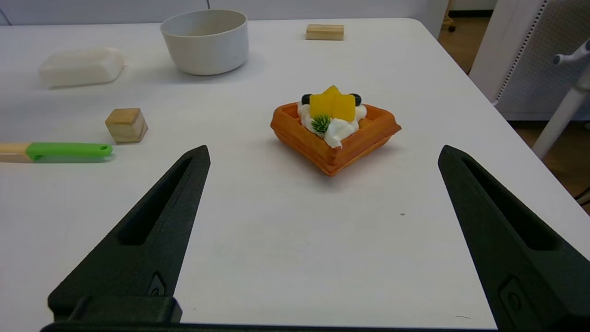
Q: Point to a cube.
A: column 126, row 125
Q: need distance the point at column 303, row 39 to the point at column 484, row 85
No need to be exact.
A: I'd say 122 cm.
Q: Give me the range from the camera to the point at column 565, row 150. No need to be exact.
A: Maybe 139 cm.
Q: Where in the image can you see the white block?
A: column 82, row 66
Q: Between the bowl and the point at column 335, row 23, which is further from where the shot was taken?
A: The point at column 335, row 23, it's more distant.
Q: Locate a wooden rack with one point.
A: The camera can't see the wooden rack from here.
